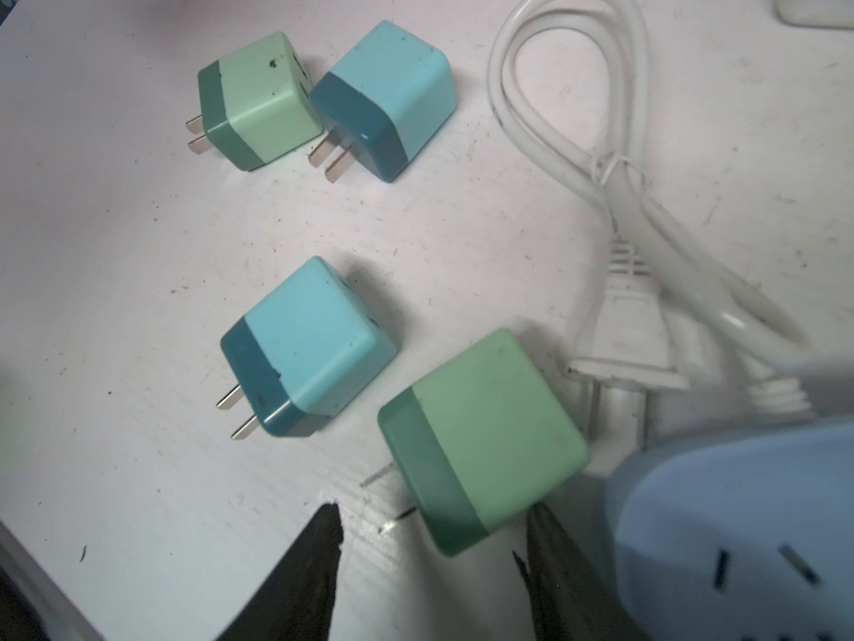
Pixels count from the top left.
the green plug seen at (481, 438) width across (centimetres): 4.5
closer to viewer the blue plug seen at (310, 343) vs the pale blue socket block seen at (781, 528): pale blue socket block
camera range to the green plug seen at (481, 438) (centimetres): 9.6
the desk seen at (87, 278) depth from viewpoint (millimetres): 185
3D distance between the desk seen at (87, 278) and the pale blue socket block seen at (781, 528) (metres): 0.280
